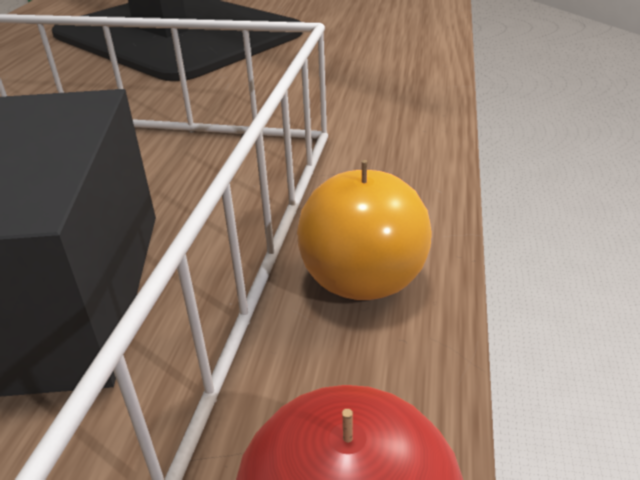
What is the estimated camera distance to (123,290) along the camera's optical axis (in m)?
0.28

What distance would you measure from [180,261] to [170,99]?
1.058ft

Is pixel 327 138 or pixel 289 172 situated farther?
pixel 327 138

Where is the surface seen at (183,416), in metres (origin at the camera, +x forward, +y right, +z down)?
(0.239, -0.053, 0.069)

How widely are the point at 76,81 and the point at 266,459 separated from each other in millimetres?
456

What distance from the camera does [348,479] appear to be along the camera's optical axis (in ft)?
0.49

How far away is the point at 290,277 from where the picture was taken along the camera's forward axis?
30.5cm

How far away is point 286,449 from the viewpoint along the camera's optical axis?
15.9 centimetres

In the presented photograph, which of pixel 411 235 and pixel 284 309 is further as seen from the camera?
pixel 284 309

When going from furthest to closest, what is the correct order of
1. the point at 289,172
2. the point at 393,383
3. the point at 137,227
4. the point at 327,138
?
the point at 327,138 → the point at 289,172 → the point at 137,227 → the point at 393,383

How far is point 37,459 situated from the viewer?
0.14 m

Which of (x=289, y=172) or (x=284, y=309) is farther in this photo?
(x=289, y=172)

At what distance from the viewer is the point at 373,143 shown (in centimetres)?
41.5

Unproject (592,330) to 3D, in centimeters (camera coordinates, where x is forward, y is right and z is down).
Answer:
(120.6, 53.5, 17.8)

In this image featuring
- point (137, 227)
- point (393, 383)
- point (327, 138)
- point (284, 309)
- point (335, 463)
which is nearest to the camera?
point (335, 463)

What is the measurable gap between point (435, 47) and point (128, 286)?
0.39 meters

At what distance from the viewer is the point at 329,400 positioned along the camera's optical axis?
0.558 feet

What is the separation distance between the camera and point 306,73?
346 millimetres

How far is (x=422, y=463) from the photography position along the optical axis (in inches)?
6.14

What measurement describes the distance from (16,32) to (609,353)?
1.09 m

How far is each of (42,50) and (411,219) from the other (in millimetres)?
485

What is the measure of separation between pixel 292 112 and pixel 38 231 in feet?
0.92

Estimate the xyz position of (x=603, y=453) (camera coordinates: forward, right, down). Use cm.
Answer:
(98.7, 45.6, 34.3)
